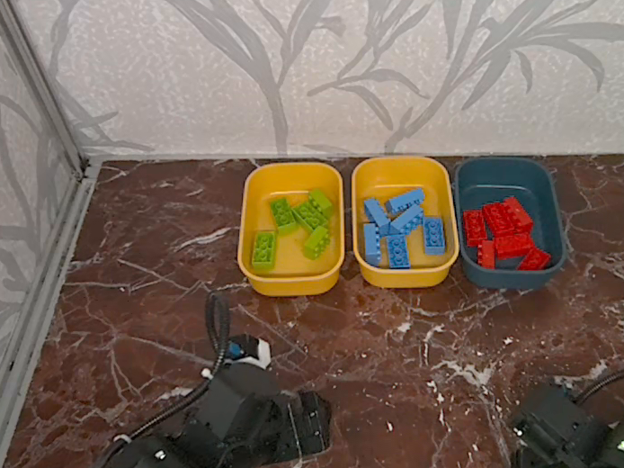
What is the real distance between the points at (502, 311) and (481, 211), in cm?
18.2
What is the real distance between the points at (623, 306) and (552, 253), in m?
0.135
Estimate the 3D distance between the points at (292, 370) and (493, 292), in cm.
33.7
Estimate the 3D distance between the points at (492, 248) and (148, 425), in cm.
62.1
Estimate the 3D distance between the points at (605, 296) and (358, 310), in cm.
39.2
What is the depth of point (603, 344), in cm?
99.3
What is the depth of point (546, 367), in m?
0.968
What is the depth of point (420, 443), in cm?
89.9
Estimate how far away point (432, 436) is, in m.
0.901
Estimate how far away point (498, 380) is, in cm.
95.7
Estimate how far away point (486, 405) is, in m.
0.930
